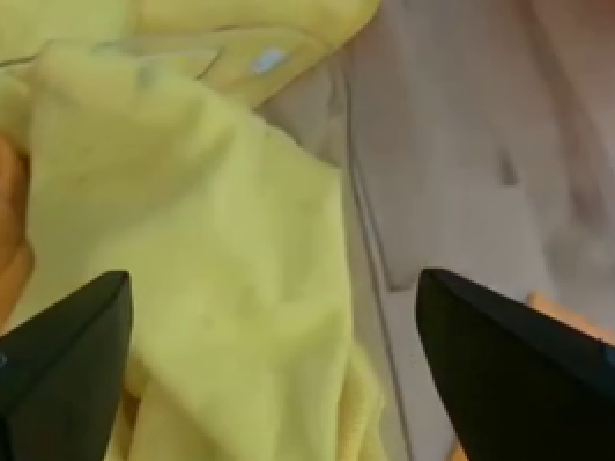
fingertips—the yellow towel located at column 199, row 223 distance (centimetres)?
11.0 centimeters, roughly.
